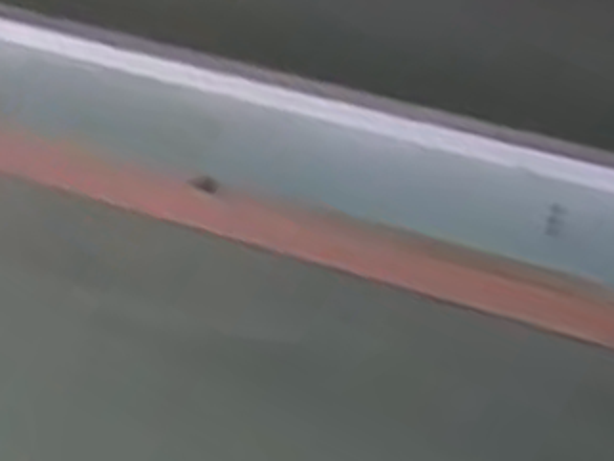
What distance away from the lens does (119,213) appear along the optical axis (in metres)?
0.976

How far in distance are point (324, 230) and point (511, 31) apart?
37.7cm

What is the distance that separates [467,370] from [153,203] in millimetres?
272

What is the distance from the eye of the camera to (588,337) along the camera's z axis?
34.93 inches

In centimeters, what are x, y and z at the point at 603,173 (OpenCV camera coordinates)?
(22.2, -4.4, 95.2)

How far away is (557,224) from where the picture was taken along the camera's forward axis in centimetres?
91.2

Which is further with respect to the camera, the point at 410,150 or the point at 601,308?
the point at 410,150

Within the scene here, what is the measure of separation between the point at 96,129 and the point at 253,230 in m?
0.165

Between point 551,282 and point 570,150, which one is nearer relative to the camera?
point 551,282

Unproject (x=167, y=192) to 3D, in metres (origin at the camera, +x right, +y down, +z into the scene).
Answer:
(-0.107, -0.029, 0.945)

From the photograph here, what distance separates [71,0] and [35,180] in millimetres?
351

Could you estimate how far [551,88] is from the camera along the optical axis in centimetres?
120.7

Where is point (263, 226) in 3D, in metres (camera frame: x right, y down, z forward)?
(-0.033, -0.003, 0.932)

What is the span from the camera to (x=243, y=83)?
1.009m

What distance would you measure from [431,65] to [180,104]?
0.324m

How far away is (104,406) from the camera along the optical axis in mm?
771

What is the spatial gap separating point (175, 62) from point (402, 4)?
29.1 cm

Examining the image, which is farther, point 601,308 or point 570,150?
point 570,150

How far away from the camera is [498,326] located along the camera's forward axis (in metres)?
0.891

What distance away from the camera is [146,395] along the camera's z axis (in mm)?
786

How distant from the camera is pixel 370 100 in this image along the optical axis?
39.35 inches
